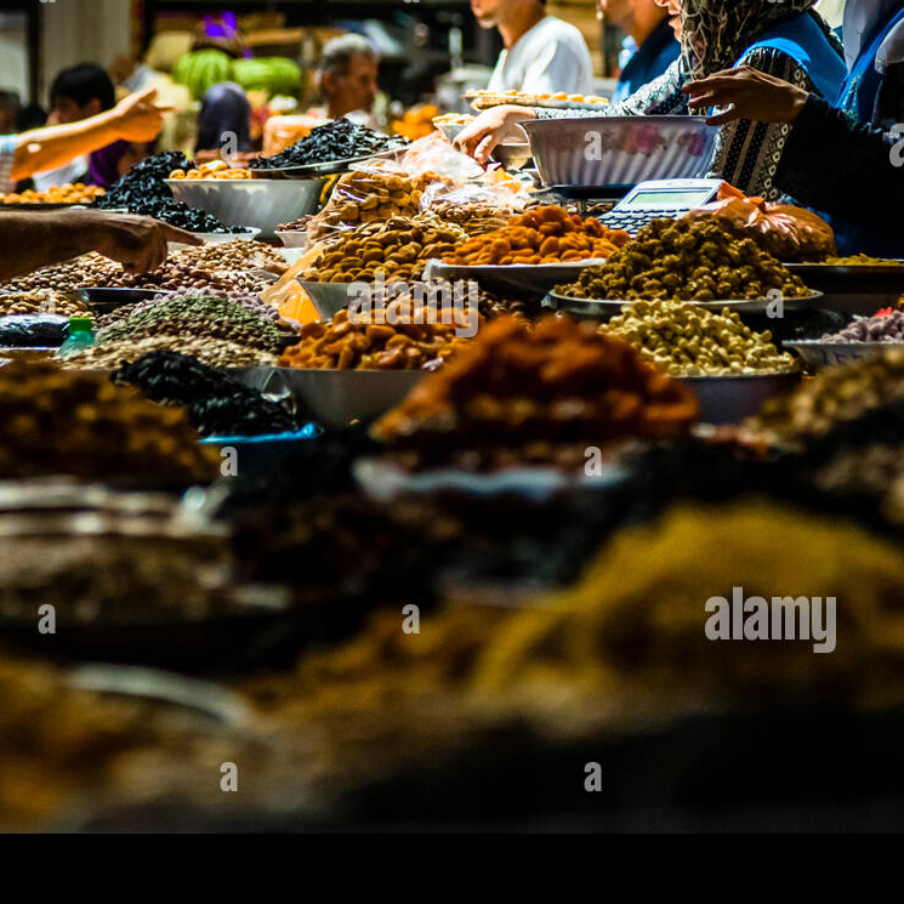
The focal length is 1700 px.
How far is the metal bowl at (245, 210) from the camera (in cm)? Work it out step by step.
Edge pixels: (168, 182), (323, 182)
Actual size ≈ 38.5 cm
Size in pixels = 323 - 168 = 155 px
Distance from the camera = focal length · actual size / size in pixels = 1700 · 38.5 / 155 = 422.3 cm
